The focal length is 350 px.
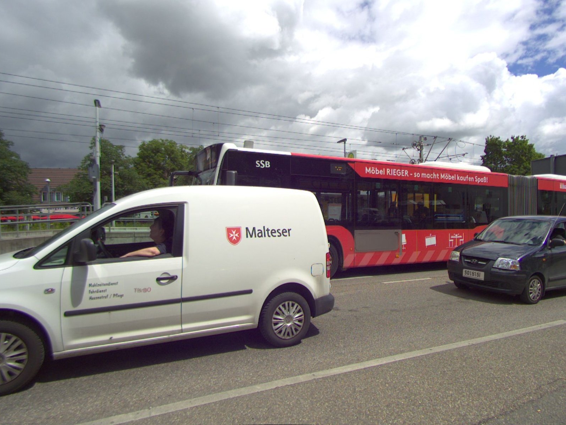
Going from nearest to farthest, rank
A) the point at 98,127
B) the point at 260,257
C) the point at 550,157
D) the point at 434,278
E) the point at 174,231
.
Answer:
the point at 174,231
the point at 260,257
the point at 434,278
the point at 98,127
the point at 550,157

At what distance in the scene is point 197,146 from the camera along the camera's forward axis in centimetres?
3194

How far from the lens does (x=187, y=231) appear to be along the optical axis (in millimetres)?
3541

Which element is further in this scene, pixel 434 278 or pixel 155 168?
pixel 155 168

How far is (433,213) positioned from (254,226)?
7683 mm

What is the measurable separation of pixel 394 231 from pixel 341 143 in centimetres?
770

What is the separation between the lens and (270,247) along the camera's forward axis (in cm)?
392

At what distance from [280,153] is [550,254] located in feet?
17.9

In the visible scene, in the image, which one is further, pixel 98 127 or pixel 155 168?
pixel 155 168

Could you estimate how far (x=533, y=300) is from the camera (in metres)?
6.31

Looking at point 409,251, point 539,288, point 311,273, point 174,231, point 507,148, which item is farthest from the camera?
point 507,148

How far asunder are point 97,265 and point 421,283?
21.5 ft

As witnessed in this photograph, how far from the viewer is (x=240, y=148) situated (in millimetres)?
7657

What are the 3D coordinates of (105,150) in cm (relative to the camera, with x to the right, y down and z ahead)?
(-1469, -492, 2881)

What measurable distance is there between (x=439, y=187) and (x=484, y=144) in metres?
49.6

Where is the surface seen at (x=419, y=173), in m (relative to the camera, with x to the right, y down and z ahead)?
(3.70, -1.01, 9.47)

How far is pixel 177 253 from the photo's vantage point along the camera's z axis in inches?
134

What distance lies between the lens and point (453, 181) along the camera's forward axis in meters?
10.1

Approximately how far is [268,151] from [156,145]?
164 feet

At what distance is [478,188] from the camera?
11.9m

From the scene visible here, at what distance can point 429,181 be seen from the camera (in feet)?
32.0

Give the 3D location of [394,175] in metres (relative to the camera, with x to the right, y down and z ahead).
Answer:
(2.87, -0.92, 9.05)

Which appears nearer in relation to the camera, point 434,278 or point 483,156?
point 434,278
